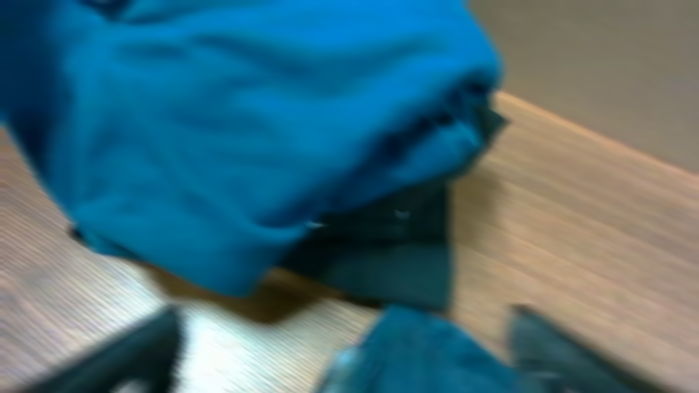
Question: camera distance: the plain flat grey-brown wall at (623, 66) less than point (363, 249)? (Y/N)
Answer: N

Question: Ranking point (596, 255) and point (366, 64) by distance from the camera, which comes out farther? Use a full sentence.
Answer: Of point (596, 255) and point (366, 64), the one with the larger depth is point (596, 255).

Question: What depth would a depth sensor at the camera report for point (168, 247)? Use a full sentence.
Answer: From where the picture was taken, point (168, 247) is about 168 mm away.

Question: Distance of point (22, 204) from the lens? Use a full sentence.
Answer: From the look of it, point (22, 204) is 257 mm from the camera.

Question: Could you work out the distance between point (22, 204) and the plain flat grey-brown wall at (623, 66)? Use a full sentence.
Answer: The 3D distance between point (22, 204) and the plain flat grey-brown wall at (623, 66) comes to 473 mm.

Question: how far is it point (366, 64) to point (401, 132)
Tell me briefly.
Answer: Straight-line distance, point (366, 64) to point (401, 132): 37 mm.

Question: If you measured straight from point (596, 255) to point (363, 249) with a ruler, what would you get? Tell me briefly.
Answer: From point (596, 255) to point (363, 249) it is 183 mm.

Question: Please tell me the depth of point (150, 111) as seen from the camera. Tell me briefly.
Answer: Point (150, 111) sits 169 mm from the camera.

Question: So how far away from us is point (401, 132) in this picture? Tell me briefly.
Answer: Point (401, 132) lies at roughly 175 mm from the camera.

